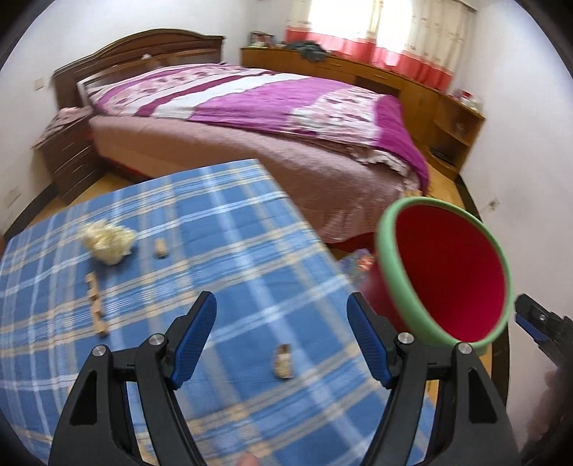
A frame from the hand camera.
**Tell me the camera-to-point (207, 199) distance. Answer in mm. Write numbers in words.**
Two hundred eighty-eight millimetres

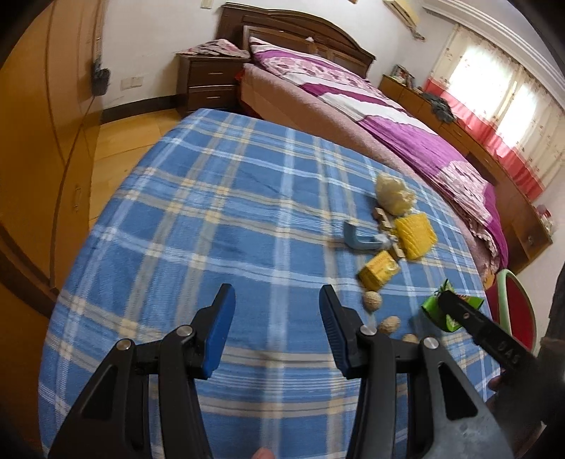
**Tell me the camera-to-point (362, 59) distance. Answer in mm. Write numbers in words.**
One thousand nine hundred fifty-six millimetres

